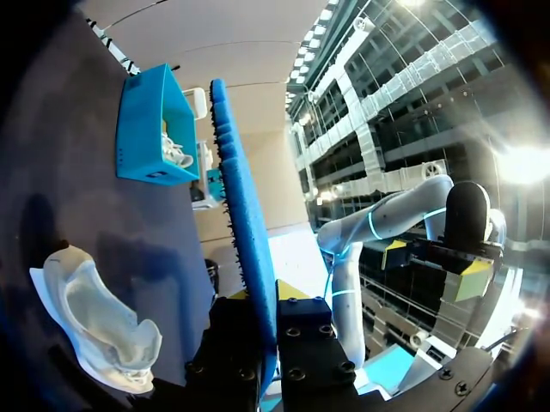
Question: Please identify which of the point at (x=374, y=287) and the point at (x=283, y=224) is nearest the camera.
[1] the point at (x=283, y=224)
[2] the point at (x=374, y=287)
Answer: 1

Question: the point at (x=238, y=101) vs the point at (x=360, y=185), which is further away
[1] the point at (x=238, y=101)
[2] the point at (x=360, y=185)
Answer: 2

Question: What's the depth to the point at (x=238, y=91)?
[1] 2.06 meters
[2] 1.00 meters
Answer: 1

